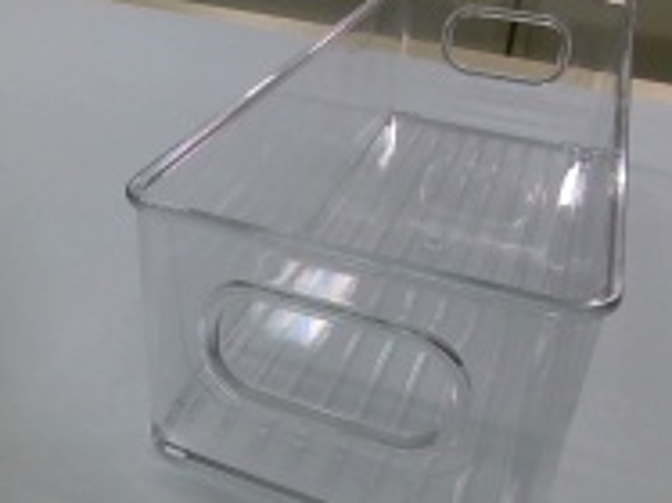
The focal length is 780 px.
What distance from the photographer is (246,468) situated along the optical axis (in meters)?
0.192

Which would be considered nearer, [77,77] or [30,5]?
[77,77]

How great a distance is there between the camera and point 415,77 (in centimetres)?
38.3

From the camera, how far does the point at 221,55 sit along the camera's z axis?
0.459 metres

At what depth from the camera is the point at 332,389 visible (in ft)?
0.713

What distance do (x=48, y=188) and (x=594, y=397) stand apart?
0.700 feet

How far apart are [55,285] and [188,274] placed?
108 millimetres

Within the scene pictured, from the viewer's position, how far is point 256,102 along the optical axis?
21.2cm

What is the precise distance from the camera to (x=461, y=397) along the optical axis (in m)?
0.154

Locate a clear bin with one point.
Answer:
(397, 253)

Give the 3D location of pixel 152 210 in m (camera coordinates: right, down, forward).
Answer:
(-0.038, -0.009, 0.159)

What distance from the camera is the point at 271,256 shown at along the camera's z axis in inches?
6.10

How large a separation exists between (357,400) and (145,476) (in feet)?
0.194

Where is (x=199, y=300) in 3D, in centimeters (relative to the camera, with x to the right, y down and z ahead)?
(-3.0, 1.0, 16.8)

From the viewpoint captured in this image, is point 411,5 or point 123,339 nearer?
point 123,339

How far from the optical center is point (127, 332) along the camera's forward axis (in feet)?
0.781

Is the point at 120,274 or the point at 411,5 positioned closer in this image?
the point at 120,274

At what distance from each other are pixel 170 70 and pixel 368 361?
0.264m
